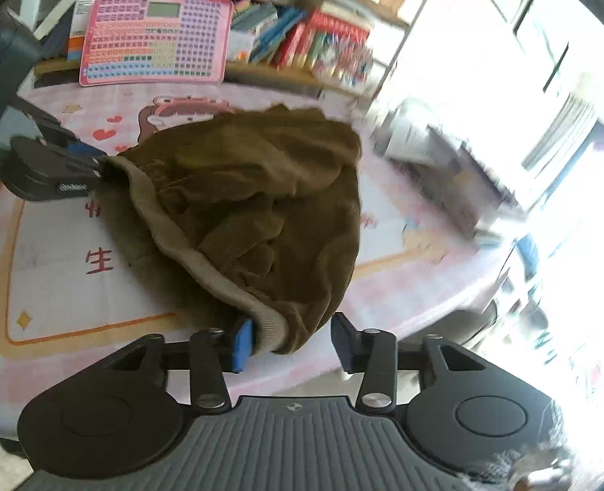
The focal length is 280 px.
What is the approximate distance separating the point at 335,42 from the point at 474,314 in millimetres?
804

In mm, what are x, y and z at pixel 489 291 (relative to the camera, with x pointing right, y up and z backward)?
(430, -86, -502)

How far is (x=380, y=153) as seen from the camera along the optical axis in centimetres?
54.4

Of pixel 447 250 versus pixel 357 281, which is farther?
pixel 447 250

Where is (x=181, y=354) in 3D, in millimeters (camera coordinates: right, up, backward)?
(-35, -33, -81)

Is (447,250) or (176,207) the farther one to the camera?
(447,250)

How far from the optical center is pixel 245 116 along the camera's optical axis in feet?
1.087

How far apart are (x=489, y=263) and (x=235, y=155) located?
47.5 centimetres

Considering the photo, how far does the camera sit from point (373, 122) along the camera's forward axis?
2.201ft

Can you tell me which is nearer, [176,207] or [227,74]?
[176,207]

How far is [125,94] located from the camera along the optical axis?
14.64 inches

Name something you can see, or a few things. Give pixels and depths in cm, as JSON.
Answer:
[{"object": "waistband", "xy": [268, 329], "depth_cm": 15.6}, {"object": "garment", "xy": [264, 204], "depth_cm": 22.5}]

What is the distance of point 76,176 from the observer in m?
0.129

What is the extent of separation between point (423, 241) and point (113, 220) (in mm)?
383

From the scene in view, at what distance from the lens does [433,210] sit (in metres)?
0.464

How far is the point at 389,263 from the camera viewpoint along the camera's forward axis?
31.1cm

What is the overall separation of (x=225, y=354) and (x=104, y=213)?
0.206m

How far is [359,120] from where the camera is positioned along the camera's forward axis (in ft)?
2.109
